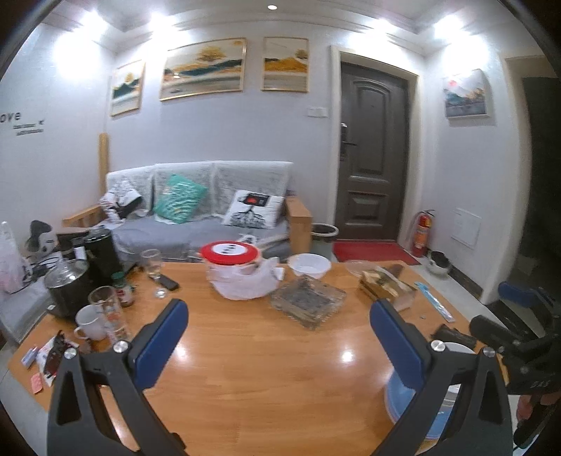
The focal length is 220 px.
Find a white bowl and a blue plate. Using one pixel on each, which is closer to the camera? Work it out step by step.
White bowl: at (308, 265), depth ≈ 76.3 cm
Blue plate: at (402, 396), depth ≈ 24.1 cm
Comparison: 24.1 < 76.3
Closer: blue plate
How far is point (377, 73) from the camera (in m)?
1.651
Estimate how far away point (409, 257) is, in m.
1.954
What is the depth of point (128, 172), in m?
1.605
